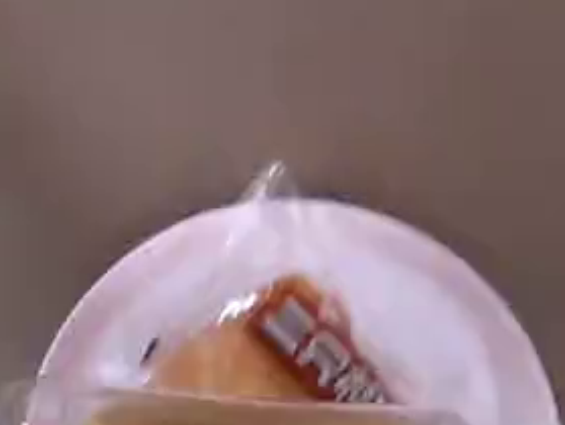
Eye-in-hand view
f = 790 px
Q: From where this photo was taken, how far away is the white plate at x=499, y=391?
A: About 10.3 inches.
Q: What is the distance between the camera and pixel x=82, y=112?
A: Somewhere near 12.0 inches.
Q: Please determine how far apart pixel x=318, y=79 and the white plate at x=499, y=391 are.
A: I get 5.1 inches.
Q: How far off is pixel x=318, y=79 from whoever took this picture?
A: It's about 11.8 inches away.
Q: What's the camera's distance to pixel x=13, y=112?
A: 12.1 inches from the camera.
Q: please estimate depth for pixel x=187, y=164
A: It's roughly 11.7 inches from the lens.
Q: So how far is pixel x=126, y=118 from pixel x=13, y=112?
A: Just about 1.8 inches.
